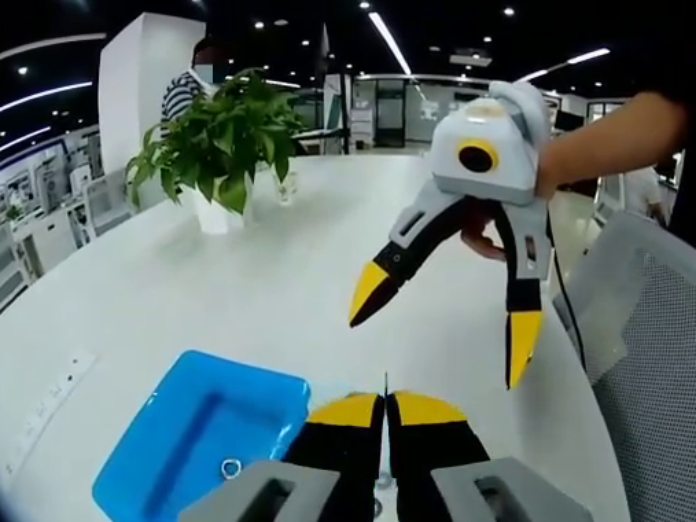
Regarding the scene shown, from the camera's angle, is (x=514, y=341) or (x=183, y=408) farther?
(x=183, y=408)

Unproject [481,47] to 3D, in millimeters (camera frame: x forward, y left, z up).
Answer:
(3688, -2204, 3812)

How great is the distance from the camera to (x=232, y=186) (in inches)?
19.77

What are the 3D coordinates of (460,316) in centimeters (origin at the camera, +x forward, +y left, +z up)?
(32.2, -13.3, -6.7)

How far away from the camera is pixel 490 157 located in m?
0.154

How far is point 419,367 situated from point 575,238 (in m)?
3.240

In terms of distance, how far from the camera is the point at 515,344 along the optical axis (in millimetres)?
148

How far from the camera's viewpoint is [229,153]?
0.412 m

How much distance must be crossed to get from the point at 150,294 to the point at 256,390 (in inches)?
12.52

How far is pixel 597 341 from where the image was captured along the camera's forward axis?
23.8 centimetres

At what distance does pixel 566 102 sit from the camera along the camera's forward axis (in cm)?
404.2

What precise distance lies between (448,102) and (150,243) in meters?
6.155

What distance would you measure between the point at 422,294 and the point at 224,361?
0.841 feet

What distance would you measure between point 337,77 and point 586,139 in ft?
6.319

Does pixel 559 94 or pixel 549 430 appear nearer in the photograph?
pixel 549 430

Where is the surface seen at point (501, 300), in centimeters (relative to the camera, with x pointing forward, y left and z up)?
(34.2, -20.1, -5.2)

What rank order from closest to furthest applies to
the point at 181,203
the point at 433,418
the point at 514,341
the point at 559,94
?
1. the point at 433,418
2. the point at 514,341
3. the point at 181,203
4. the point at 559,94

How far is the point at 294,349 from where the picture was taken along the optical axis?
0.294 m

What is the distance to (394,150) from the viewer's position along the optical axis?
18.108 ft

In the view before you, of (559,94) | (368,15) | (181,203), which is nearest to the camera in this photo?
(181,203)

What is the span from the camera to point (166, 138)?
0.455 meters

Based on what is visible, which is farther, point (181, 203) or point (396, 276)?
point (181, 203)

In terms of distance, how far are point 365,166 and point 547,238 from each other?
1181mm
